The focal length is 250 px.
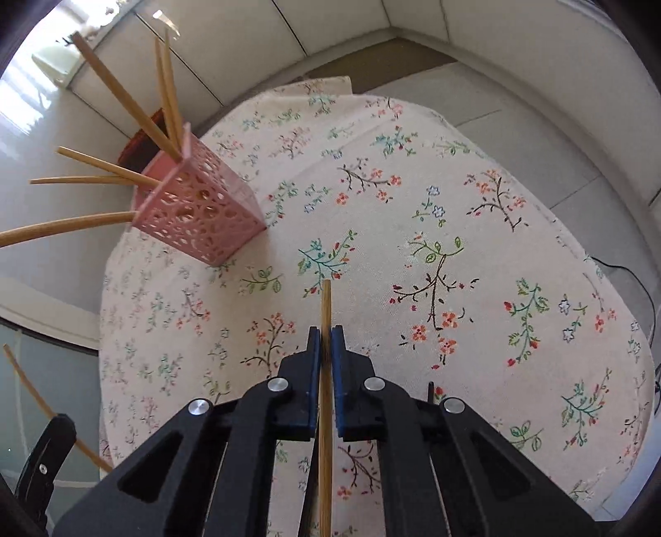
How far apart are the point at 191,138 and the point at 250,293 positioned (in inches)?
5.42

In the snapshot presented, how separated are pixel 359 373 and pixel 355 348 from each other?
0.07 metres

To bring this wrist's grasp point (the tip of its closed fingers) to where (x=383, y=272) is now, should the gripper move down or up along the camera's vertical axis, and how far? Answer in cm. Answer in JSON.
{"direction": "up", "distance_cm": 3.7}

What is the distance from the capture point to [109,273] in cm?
37.2

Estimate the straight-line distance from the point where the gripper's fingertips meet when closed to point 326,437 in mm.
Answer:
50

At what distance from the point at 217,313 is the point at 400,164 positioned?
0.20 meters

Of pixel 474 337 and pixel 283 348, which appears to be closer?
pixel 474 337

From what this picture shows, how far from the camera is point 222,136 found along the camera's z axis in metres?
0.31

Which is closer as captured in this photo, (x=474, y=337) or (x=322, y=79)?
(x=474, y=337)

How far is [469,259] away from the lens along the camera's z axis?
0.14 metres

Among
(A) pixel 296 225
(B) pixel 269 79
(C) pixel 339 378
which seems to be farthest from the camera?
(B) pixel 269 79

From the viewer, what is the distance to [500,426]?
10.2 cm

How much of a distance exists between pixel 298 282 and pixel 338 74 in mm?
944

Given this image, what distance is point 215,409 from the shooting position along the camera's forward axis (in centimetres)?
6.6

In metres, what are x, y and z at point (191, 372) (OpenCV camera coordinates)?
(-0.127, 0.094, 0.204)

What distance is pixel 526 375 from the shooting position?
0.349ft

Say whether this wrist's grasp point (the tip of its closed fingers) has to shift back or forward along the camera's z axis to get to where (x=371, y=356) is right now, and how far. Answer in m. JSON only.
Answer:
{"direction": "forward", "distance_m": 0.021}

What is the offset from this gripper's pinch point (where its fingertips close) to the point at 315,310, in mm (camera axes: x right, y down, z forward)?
(-9, -11, 47)

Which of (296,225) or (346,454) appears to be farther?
(296,225)

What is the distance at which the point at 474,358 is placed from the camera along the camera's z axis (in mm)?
125

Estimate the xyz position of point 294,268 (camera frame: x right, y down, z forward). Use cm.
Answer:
(-2.4, -0.3, 19.5)

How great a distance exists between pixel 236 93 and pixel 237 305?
40.14 inches

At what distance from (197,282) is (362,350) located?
0.592ft

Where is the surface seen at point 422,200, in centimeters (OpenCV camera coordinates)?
(7.0, -5.3, 17.1)

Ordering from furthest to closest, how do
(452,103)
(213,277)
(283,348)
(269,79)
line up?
(269,79)
(452,103)
(213,277)
(283,348)

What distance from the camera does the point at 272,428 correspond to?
0.205 ft

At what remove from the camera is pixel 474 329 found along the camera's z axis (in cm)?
13.0
